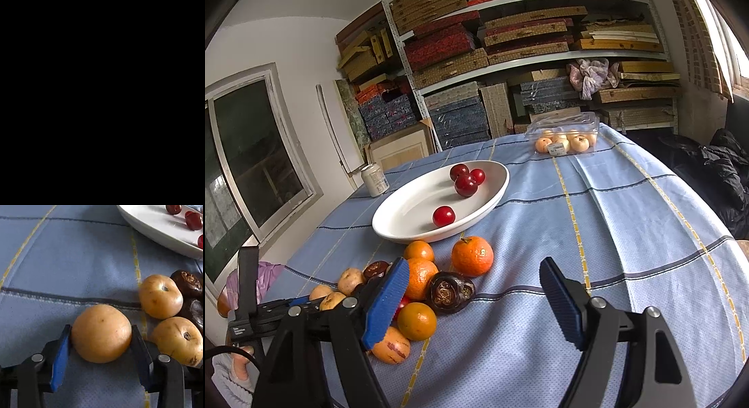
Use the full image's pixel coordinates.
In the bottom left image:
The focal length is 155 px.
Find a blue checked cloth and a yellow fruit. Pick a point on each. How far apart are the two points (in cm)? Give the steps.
Blue checked cloth: at (41, 259), depth: about 17.7 cm
Yellow fruit: at (101, 333), depth: about 9.7 cm
Gap in the image plane: about 9.9 cm
Depth gap = 17.7 - 9.7 = 8.0 cm
Straight-line distance = sqrt(gap in the image plane^2 + depth gap^2) = sqrt(9.9^2 + 8.0^2) = 12.7 cm
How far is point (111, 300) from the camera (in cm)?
15.1
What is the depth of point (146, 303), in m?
0.13
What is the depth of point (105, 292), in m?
0.16
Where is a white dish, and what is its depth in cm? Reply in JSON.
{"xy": [141, 209], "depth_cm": 29.8}
